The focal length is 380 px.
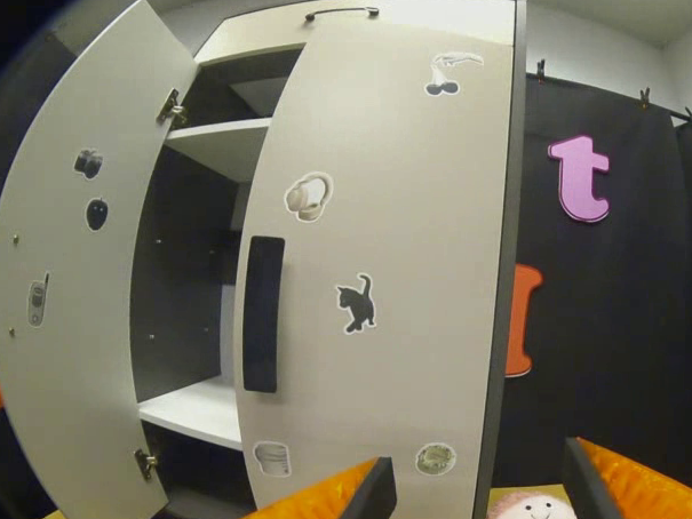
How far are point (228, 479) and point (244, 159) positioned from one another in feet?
2.12

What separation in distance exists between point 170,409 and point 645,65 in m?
2.98

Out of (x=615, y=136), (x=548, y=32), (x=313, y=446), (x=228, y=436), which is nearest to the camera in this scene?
(x=313, y=446)

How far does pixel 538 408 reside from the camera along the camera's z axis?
2.462 feet

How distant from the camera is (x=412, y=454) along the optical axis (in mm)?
327

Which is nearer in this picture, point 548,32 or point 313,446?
point 313,446

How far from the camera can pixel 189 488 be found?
49.3cm

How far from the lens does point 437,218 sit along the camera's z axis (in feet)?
1.17

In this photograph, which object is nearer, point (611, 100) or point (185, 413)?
point (185, 413)

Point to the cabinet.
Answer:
(374, 26)

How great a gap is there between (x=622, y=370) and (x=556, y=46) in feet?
7.17

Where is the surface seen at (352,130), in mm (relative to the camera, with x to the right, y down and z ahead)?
(-1, -152, 366)

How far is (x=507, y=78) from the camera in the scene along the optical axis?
382mm

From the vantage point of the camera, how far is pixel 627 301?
0.74 meters

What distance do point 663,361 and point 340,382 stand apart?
3.101 feet

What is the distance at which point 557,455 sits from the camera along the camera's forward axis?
2.349 ft

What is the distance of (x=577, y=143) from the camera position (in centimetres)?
84.5

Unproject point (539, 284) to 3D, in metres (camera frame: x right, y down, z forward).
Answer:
(0.471, 0.064, 0.803)
